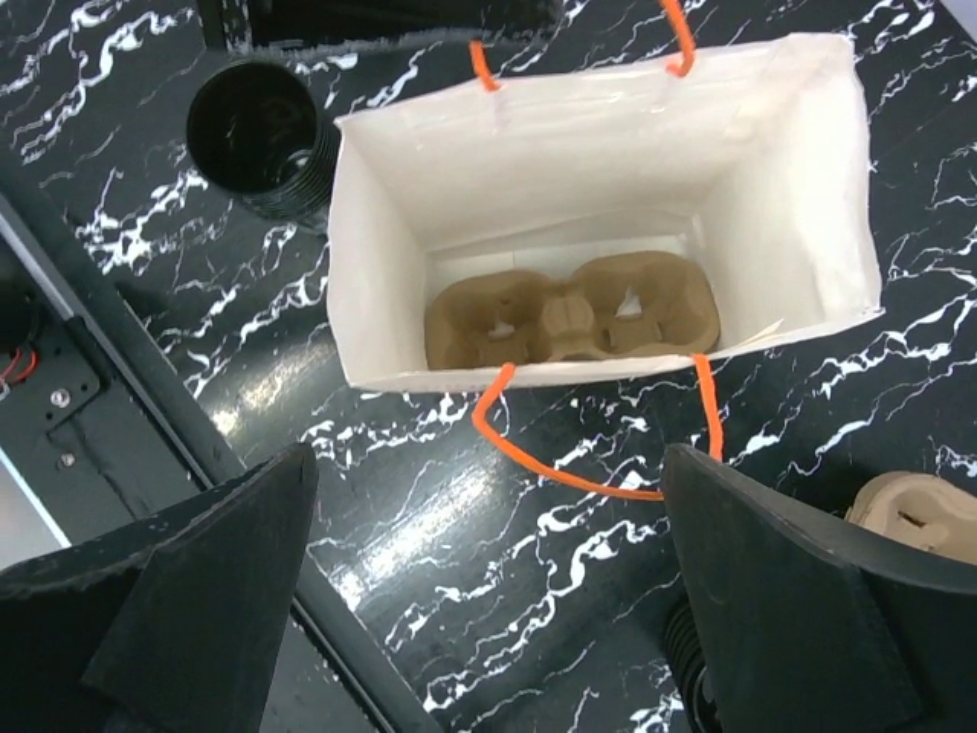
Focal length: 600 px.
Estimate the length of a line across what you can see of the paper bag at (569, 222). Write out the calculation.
Physical size ≈ 22.6 cm
Opposite edges: (331, 257), (867, 180)
Size in pixels = √((867 - 331)² + (257 - 180)²) = 542 px
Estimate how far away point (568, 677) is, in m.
0.494
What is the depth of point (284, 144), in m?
0.435
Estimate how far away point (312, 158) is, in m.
0.365
